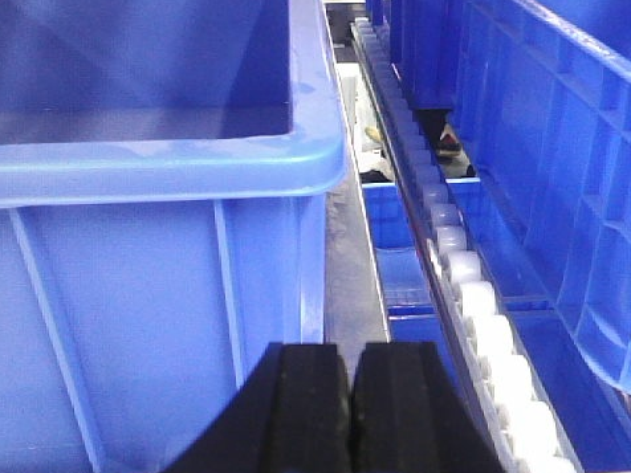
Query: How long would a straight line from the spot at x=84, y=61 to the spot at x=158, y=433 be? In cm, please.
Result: 44.5 centimeters
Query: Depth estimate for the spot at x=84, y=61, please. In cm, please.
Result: 62.5 centimeters
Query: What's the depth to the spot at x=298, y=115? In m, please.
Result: 0.232 meters
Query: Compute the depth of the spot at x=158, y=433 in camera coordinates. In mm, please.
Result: 291 millimeters
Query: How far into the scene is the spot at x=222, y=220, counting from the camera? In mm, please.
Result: 221 millimeters
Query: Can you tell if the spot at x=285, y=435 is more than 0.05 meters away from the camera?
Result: Yes
